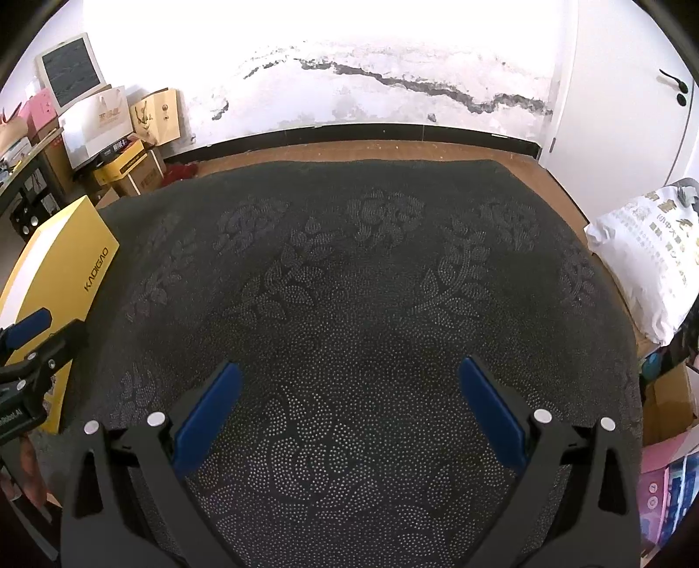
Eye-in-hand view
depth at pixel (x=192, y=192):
36.1 cm
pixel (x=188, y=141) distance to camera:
130.0 cm
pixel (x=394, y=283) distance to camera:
23.6 cm
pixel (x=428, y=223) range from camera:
28.2 cm
